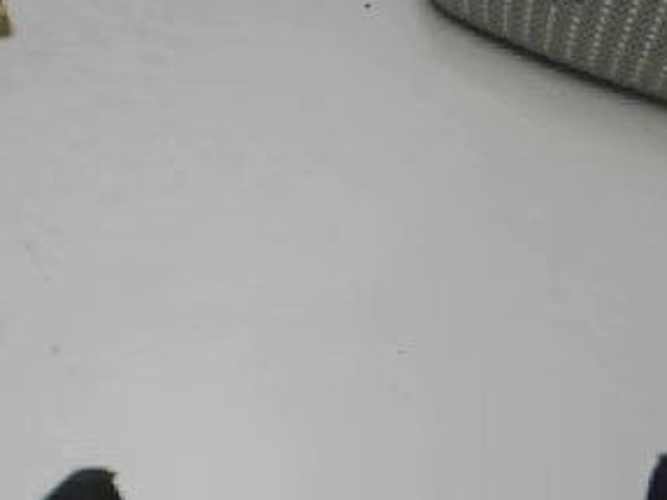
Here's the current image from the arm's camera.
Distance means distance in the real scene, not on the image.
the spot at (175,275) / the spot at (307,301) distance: 5.0 centimetres
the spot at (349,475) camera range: 37.2 centimetres
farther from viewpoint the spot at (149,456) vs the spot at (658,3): the spot at (658,3)
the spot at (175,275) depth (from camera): 42.3 centimetres
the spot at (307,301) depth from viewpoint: 41.8 centimetres
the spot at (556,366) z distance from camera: 40.5 centimetres
